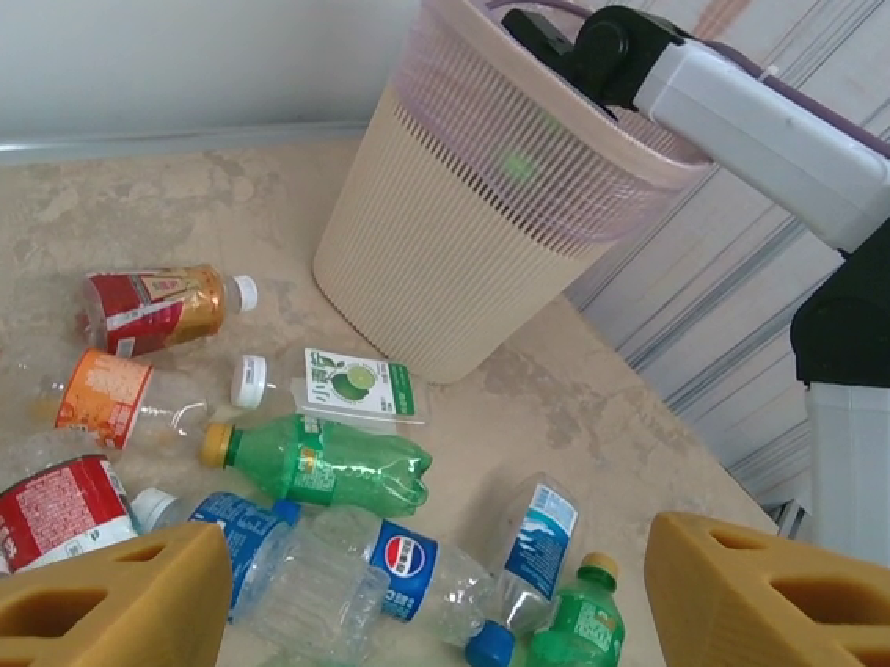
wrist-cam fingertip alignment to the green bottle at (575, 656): right: 9.9 cm, down: 31.6 cm
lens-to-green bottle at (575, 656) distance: 41.3 cm
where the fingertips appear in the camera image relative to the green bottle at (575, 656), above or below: above
